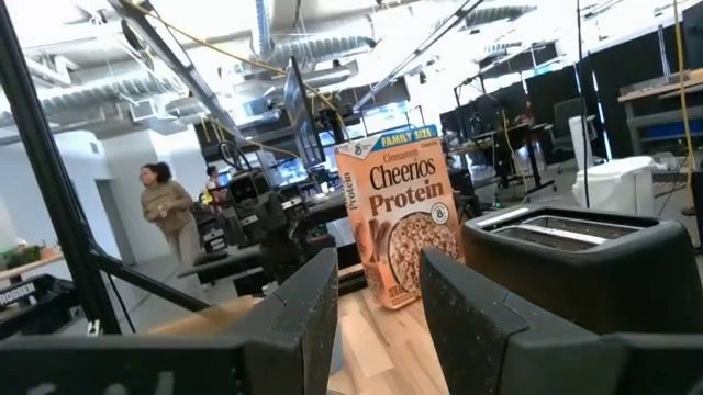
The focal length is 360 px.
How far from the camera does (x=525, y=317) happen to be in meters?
0.06

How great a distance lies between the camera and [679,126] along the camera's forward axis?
3.36m

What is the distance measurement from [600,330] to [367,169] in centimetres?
40.2

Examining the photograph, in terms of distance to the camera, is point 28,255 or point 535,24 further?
point 535,24

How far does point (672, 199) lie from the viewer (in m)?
2.68

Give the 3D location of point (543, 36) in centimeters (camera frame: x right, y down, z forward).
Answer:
(265.7, -224.0, 486.2)

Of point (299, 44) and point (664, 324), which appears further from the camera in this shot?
point (299, 44)

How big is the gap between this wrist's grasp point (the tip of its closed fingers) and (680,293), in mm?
307

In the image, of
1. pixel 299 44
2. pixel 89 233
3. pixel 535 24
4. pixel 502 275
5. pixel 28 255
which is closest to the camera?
pixel 502 275

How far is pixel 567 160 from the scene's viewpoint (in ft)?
15.70

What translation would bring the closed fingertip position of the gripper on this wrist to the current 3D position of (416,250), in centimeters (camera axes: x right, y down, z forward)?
(11.1, 7.3, 53.6)

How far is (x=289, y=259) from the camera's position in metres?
0.73

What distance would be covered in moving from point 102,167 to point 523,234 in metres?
5.76

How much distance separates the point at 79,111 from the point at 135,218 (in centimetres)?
154.3

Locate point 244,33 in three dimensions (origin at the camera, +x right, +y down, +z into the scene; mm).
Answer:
(-1200, -1902, 4062)

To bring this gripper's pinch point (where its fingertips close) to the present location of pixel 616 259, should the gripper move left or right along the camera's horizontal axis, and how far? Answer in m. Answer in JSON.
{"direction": "right", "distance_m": 0.197}

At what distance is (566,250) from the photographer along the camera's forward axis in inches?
12.03

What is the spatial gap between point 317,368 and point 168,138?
5736 mm

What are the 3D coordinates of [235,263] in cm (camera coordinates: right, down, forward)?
(-36.8, 20.7, 115.4)

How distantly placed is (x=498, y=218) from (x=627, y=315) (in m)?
0.18

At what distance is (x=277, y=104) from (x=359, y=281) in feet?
15.86

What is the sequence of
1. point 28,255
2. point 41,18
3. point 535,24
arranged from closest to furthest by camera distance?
point 28,255 < point 41,18 < point 535,24

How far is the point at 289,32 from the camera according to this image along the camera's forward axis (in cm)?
436.4

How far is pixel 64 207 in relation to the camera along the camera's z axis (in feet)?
2.10

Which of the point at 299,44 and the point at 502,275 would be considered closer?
the point at 502,275

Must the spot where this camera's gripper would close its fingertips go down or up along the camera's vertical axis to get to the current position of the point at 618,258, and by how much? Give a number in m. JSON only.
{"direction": "down", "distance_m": 0.027}

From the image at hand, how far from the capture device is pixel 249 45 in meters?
4.13
